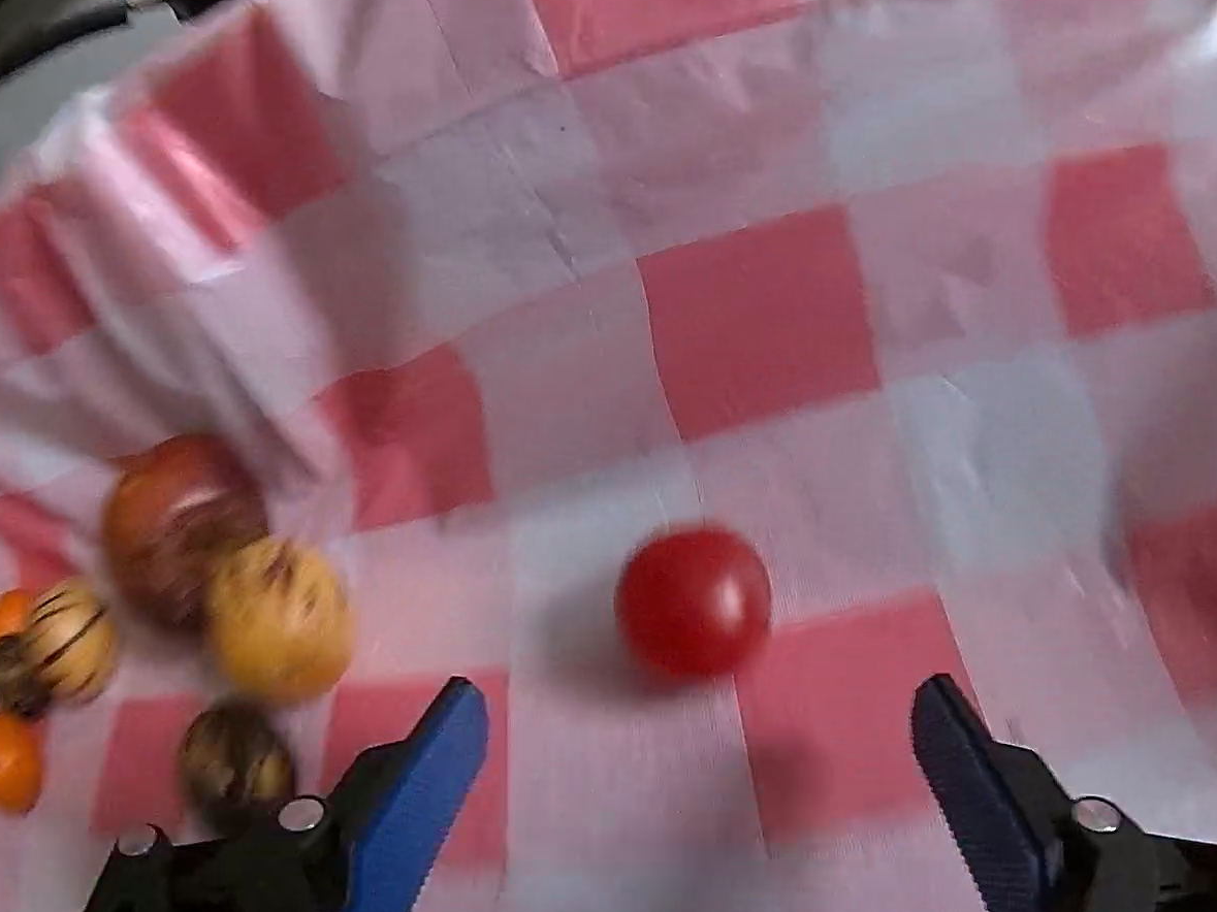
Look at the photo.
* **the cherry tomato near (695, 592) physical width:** 0.03 meters
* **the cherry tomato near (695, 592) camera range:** 0.14 meters
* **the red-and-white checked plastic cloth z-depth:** 0.15 meters
